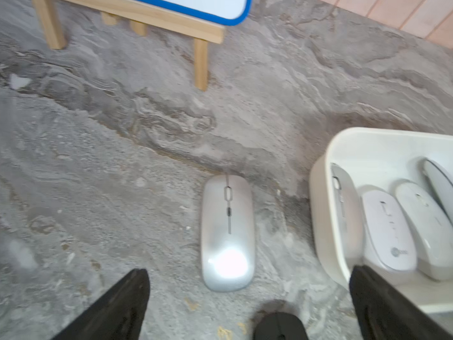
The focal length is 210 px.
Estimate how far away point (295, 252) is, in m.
0.240
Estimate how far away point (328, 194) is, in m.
0.202
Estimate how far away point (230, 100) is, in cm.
28.8
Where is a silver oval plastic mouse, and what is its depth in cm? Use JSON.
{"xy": [227, 232], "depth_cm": 21.0}
